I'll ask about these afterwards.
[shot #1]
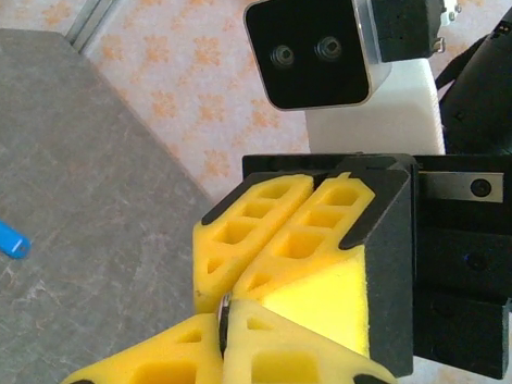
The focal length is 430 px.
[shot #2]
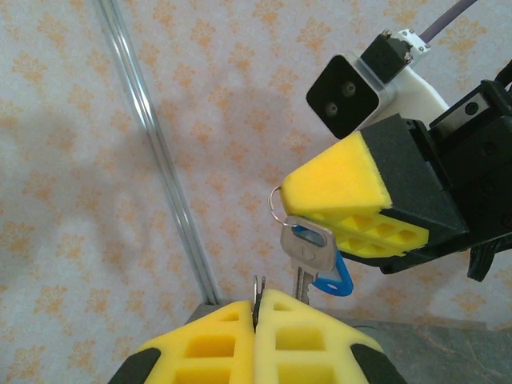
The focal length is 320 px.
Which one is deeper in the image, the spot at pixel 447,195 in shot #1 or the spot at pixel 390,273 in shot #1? The spot at pixel 447,195 in shot #1
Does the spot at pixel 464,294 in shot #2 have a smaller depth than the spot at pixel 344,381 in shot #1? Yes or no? No
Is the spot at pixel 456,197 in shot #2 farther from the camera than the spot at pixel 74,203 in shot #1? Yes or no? No
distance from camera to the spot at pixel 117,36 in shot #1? About 73.2 centimeters
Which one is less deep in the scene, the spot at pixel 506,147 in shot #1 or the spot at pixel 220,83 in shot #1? The spot at pixel 506,147 in shot #1
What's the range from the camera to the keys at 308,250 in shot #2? About 12.7 centimeters
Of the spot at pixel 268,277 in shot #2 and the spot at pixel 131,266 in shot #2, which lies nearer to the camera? The spot at pixel 131,266 in shot #2
